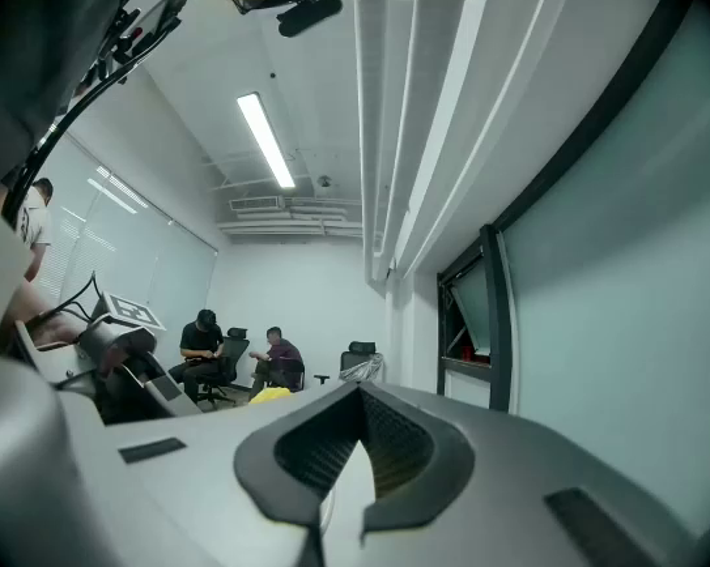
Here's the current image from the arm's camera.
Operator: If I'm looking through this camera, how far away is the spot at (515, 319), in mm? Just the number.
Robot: 856
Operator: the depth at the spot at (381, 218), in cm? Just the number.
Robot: 283.0
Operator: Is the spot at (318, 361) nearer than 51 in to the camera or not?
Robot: no
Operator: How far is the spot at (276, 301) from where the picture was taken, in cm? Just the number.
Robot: 303.0
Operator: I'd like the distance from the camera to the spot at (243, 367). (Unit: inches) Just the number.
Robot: 109.8
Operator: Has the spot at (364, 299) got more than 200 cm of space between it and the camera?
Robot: yes
